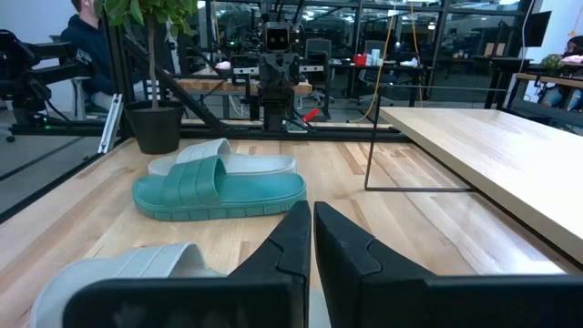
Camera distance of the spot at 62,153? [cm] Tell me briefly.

Approximately 63.4 cm.

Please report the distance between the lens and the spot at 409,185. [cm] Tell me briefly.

Its depth is about 55.6 cm.

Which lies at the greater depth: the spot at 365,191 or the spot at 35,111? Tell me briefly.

The spot at 35,111 sits farther back.

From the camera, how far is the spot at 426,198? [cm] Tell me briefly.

51.0 cm.

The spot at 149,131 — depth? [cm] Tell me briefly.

Depth: 61.9 cm.

